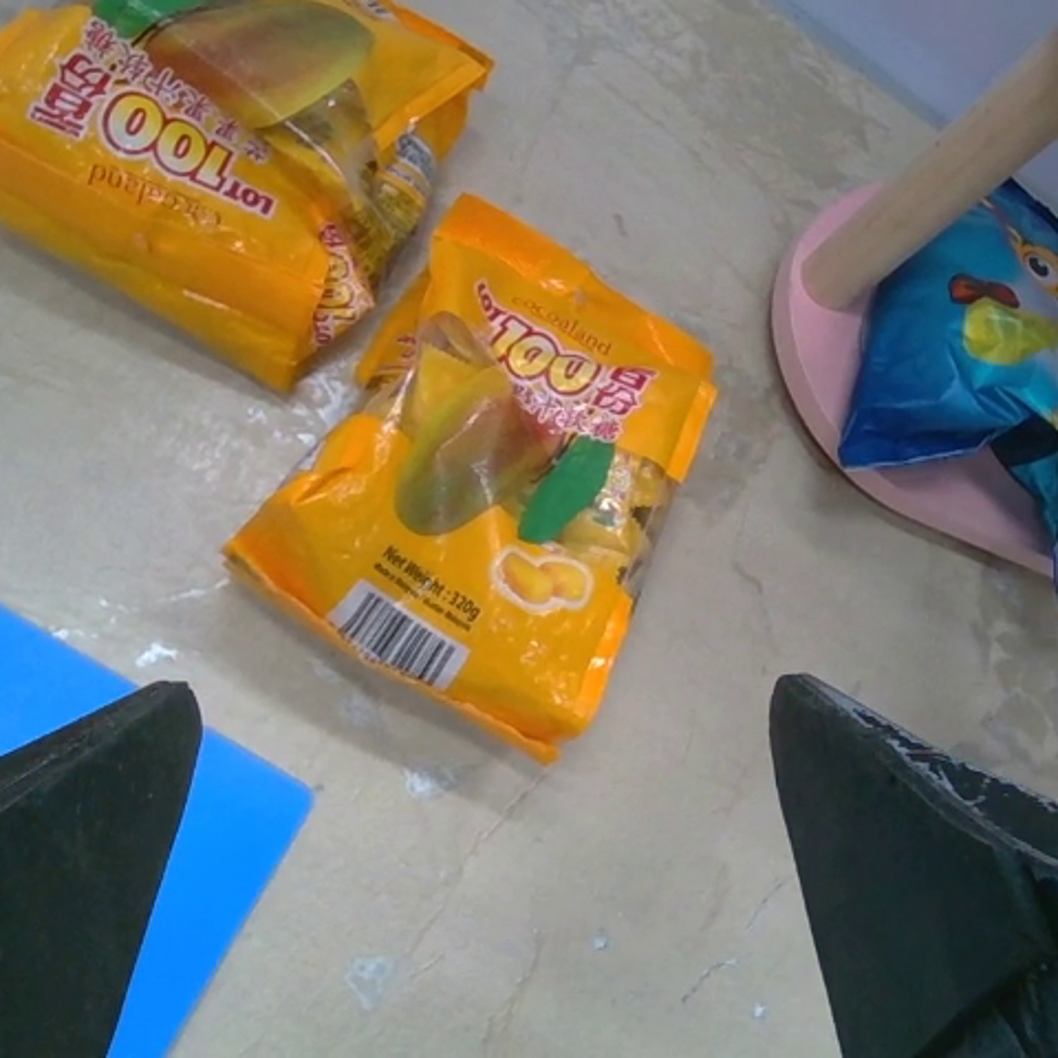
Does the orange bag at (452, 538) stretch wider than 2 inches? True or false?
True.
